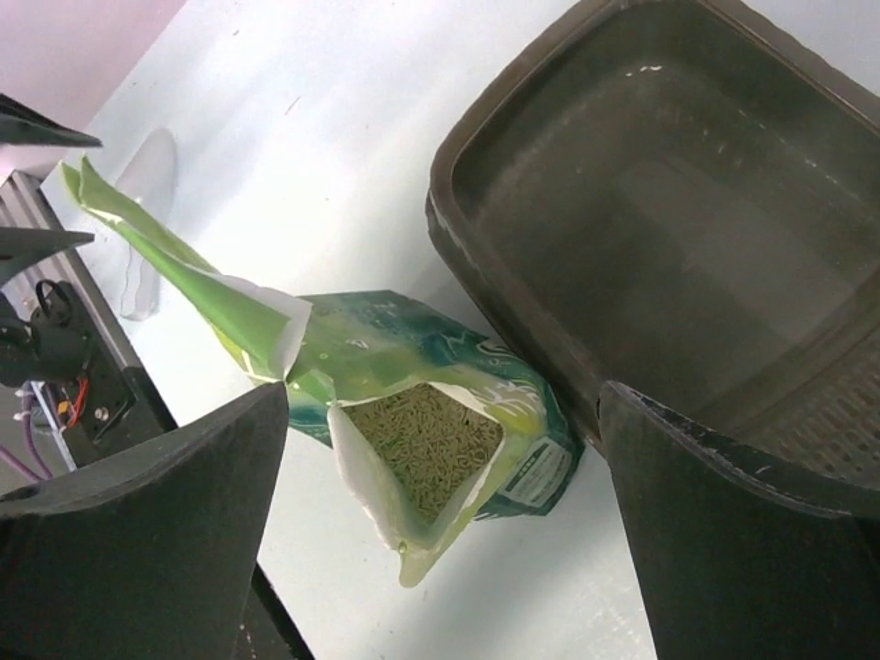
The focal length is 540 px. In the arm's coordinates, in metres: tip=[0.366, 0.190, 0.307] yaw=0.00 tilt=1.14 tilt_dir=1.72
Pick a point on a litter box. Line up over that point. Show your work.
Litter box: pixel (660, 206)
Spot straight below the gripper: (508, 414)
Offset right in the picture ≈ 0.082 m
Offset up in the picture ≈ 0.171 m
Picture right, in the arm's axes = (cos(yaw), sin(yaw)) = (cos(0.00), sin(0.00)) = (1.000, 0.000)
Picture up, in the arm's axes = (-sin(yaw), cos(yaw)) = (0.000, 1.000)
Move = offset right × picture right + offset up × picture up = 0.082 × (1.000, 0.000) + 0.171 × (0.000, 1.000) = (0.082, 0.171) m
Target = tip + move = (0.366, 0.190) + (0.082, 0.171) = (0.448, 0.361) m
Distance to move = √(0.082² + 0.171²) = 0.190 m
Lined up before moving (within 0.02 m)? 0.190 ≥ 0.02, so no
